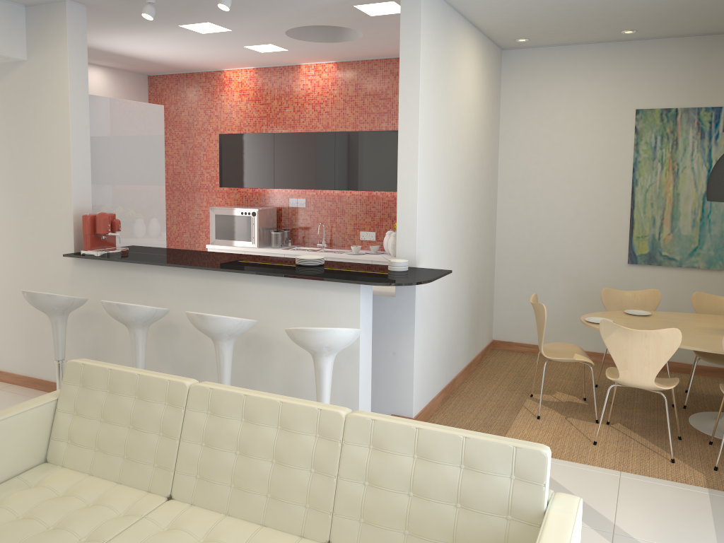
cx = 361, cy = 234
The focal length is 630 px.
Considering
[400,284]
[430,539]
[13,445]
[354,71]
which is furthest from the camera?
[354,71]

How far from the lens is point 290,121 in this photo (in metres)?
7.68

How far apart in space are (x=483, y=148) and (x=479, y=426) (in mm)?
2664

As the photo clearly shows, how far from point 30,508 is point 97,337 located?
2.48 m

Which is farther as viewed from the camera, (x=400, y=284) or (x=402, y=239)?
(x=402, y=239)

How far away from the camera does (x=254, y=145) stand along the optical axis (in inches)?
296

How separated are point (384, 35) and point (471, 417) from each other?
3.57 m

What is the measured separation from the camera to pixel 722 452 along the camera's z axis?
431cm

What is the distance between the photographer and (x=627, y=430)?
467cm

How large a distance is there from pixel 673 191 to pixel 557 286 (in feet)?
4.71

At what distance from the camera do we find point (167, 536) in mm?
2452

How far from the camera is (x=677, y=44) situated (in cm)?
585

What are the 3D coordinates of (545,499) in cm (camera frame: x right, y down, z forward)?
(62, 90, 213)

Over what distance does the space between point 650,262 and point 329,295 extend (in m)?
3.62

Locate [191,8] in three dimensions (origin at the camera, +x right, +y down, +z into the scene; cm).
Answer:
(-138, -184, 507)

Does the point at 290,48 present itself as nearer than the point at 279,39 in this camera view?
No

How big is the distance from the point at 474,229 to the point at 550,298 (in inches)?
52.6

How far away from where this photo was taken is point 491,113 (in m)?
6.24

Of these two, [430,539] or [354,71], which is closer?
[430,539]

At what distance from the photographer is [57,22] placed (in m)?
4.92

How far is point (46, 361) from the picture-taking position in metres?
5.29

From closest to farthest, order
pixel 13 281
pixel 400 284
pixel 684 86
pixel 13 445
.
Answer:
1. pixel 13 445
2. pixel 400 284
3. pixel 13 281
4. pixel 684 86

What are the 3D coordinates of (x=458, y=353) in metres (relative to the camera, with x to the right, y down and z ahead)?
(0.86, 1.06, 5.61)
